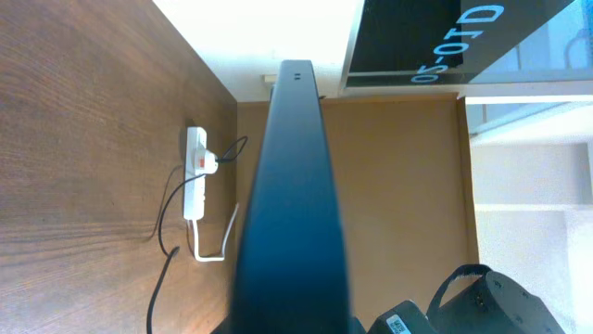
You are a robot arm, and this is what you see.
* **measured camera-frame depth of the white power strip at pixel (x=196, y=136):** 68 centimeters
